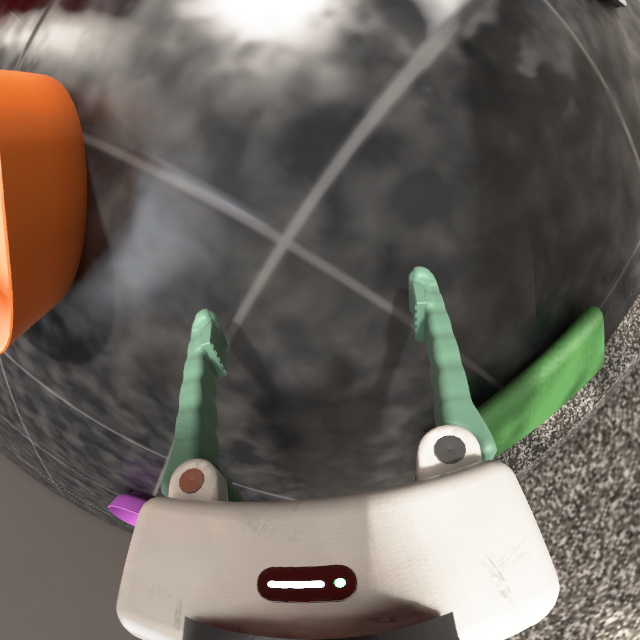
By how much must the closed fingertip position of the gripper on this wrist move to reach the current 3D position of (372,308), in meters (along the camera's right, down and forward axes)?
(0.046, -0.002, 0.039)

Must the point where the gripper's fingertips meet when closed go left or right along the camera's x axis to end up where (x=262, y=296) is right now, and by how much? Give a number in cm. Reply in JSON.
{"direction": "left", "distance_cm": 3.9}

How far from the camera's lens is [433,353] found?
105 mm

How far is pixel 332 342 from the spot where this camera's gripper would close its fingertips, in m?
0.061

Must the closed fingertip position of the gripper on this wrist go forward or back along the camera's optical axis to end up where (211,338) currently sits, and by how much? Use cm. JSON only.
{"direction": "back", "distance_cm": 3.0}

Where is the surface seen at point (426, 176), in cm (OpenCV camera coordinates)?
(7.4, -10.0, 16.3)

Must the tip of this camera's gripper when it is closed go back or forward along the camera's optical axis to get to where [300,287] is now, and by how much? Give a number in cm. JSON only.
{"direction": "forward", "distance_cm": 2.7}

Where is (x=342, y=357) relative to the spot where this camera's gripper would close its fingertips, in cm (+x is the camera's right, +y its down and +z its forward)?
(2.4, 4.0, 6.2)

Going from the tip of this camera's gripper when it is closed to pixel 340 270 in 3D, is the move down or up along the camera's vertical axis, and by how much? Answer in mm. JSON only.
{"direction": "up", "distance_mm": 29}

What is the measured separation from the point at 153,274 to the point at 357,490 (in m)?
0.419

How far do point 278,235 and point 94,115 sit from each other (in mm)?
187

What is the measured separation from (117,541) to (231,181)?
1340mm

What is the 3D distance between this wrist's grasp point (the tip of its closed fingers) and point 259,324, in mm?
62

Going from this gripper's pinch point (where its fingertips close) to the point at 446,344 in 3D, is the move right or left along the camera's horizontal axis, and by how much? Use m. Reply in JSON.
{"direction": "right", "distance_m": 0.056}

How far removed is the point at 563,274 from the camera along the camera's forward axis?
8.01 inches

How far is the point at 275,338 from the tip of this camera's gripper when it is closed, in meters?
0.063

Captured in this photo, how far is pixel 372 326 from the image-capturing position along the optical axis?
224mm

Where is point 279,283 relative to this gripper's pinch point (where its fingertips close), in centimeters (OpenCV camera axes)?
(-2.5, -2.0, 2.4)

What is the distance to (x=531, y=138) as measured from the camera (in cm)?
14.0

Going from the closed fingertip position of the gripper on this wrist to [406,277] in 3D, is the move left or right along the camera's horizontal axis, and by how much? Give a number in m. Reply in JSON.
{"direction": "right", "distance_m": 0.071}
